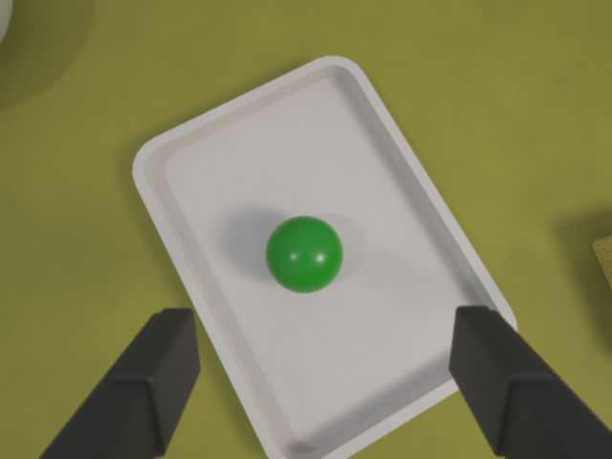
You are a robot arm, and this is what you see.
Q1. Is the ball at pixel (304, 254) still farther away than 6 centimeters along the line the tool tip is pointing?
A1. yes

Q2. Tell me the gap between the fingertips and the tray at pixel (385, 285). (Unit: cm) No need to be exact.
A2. 15 centimeters

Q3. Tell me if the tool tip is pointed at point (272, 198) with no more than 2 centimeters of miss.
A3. no

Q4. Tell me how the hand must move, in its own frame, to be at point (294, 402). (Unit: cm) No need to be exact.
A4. left 2 centimeters, down 12 centimeters, forward 10 centimeters

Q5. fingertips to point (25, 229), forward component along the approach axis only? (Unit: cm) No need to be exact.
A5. 15 centimeters

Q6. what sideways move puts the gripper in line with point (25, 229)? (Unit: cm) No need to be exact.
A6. left 21 centimeters

